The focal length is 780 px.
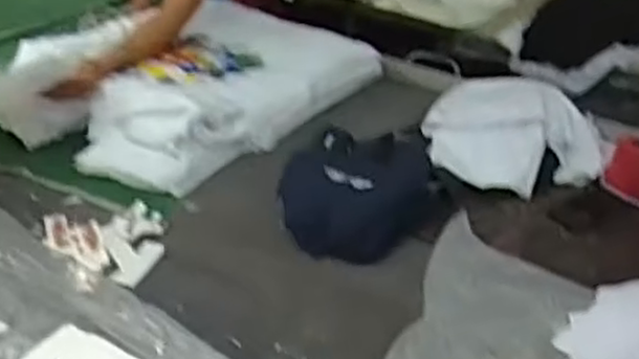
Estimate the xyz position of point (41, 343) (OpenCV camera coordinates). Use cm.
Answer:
(-36.3, 21.5, 105.9)

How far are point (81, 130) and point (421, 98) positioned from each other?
2.635ft

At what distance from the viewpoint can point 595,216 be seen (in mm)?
1555

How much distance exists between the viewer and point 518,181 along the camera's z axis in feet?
5.148

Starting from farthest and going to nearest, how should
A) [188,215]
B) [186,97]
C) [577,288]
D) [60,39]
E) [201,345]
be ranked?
[60,39], [186,97], [188,215], [577,288], [201,345]

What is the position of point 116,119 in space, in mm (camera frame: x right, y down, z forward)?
(-371, -110, 1461)

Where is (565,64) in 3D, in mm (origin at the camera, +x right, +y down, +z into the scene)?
(880, -413, 2752)

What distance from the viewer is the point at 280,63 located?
6.293ft

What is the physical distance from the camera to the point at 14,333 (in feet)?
3.578

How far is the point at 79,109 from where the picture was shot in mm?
1586

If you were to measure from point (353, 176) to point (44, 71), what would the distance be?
0.630 meters

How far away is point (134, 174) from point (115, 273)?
23.2 centimetres

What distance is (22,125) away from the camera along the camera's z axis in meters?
1.545

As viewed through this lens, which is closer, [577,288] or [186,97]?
[577,288]

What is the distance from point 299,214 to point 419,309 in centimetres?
33.6

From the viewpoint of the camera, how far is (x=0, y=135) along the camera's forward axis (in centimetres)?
153.5

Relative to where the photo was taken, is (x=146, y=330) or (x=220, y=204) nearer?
(x=146, y=330)

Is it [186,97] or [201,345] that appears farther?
[186,97]

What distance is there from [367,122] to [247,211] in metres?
0.445

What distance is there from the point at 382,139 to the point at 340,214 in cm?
29.6

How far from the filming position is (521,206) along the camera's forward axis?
5.050 ft

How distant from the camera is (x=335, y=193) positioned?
4.522 ft

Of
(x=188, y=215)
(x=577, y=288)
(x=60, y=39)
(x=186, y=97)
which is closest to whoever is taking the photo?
(x=577, y=288)
